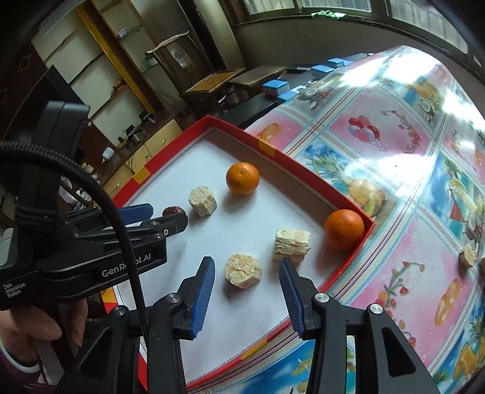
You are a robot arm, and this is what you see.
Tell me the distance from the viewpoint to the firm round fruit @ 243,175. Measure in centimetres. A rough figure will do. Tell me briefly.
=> From the viewpoint of this photo, the firm round fruit @ 243,175 is 18 cm away.
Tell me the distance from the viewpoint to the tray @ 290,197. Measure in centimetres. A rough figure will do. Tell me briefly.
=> From the viewpoint of this photo, the tray @ 290,197 is 18 cm away.
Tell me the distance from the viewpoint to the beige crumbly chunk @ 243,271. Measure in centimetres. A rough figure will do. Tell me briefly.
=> From the viewpoint of this photo, the beige crumbly chunk @ 243,271 is 15 cm away.
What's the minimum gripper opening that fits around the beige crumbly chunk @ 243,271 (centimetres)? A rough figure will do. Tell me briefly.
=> The width across the beige crumbly chunk @ 243,271 works out to 3 cm.
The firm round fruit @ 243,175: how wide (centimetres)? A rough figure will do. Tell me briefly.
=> To grasp the firm round fruit @ 243,175, the gripper must open about 3 cm.
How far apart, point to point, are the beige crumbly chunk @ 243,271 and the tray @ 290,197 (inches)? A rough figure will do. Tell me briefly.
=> The beige crumbly chunk @ 243,271 and the tray @ 290,197 are 3 in apart.
